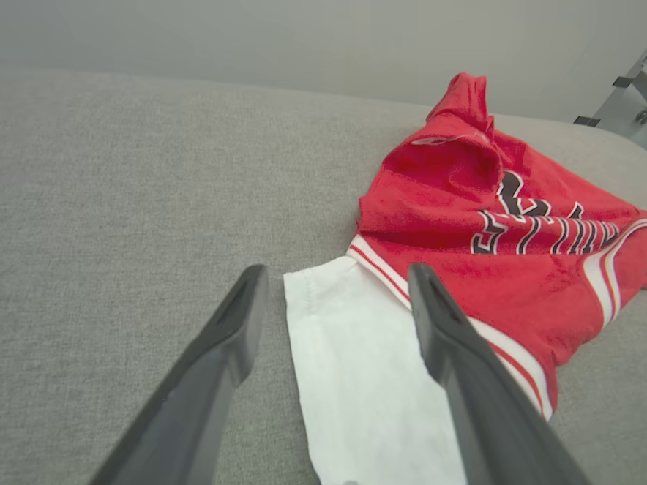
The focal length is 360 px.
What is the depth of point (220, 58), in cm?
56.2
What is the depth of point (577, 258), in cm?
26.2
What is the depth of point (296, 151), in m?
0.298
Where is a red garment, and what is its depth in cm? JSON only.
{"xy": [544, 251], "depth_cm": 26.6}
